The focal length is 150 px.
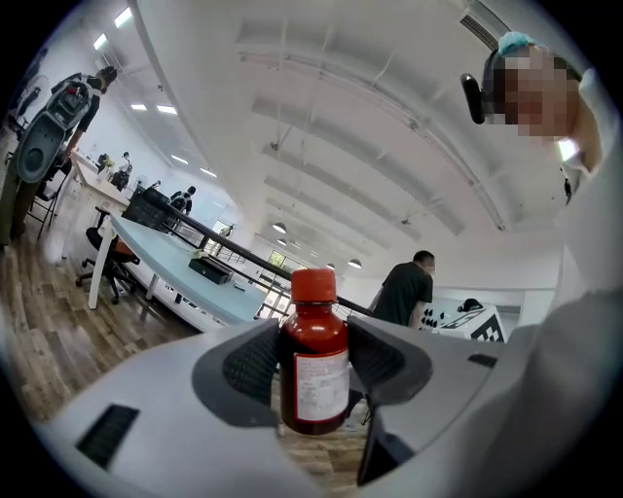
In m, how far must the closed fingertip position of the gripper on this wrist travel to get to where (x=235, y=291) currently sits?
0.96

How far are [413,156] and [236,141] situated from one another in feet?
11.94

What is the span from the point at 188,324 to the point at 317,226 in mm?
5605

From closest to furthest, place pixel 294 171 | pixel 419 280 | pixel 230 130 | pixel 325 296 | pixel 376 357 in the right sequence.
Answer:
pixel 376 357, pixel 325 296, pixel 419 280, pixel 230 130, pixel 294 171

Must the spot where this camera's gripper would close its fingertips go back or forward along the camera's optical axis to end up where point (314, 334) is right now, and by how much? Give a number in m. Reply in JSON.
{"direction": "back", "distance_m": 0.029}

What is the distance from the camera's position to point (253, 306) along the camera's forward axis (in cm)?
80.1

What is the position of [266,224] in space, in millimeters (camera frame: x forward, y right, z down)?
(7039, -2271, -1183)

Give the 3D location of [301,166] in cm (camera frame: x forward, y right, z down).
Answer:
(371.8, -29.8, -222.9)

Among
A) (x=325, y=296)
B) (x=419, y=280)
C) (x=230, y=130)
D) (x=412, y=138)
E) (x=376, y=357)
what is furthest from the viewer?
(x=230, y=130)

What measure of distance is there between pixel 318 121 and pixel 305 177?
1.89 m

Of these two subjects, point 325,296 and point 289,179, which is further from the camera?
point 289,179

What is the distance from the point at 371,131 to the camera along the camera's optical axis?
2083mm

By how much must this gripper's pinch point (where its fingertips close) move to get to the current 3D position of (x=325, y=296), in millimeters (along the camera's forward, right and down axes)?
(-22, 0, -24)

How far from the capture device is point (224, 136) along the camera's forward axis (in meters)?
2.26

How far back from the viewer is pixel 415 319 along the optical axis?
1.05m

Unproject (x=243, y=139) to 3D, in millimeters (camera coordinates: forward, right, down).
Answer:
(2810, -1604, -2557)

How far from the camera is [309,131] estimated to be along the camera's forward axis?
240.7 centimetres

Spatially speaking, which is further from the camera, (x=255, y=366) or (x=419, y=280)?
(x=419, y=280)

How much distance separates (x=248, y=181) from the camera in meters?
4.24

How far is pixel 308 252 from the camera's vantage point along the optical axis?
788.6cm

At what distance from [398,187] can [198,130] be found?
390.8 cm

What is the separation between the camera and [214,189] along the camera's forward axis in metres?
4.90

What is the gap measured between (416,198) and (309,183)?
9.762ft

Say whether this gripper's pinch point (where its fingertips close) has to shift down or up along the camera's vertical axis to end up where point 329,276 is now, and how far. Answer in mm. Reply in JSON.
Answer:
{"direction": "up", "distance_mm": 35}

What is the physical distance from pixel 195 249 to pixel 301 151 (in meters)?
3.19

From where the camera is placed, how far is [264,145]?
11.108 feet
